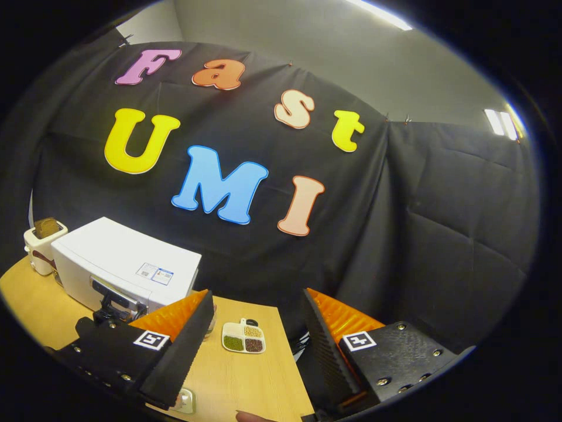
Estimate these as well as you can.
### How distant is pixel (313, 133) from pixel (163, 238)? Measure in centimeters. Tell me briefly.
Around 84.8 cm.

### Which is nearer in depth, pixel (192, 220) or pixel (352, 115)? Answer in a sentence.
That's pixel (192, 220).

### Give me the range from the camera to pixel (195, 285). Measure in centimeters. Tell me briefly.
70.8 cm from the camera.

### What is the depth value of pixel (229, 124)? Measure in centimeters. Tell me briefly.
Approximately 66.6 cm.

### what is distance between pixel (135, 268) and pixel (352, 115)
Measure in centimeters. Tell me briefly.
Around 123.0 cm, point to point.

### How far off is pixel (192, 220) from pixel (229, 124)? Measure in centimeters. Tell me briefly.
Approximately 46.5 cm.

